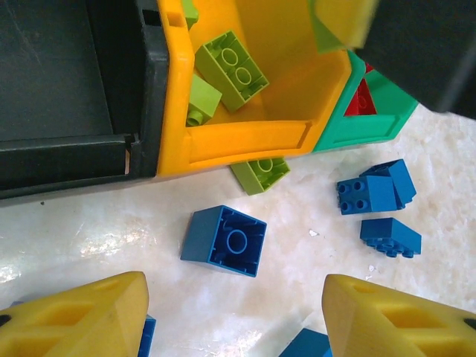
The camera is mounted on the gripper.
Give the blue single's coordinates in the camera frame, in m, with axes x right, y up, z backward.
(0.137, -0.049, -0.253)
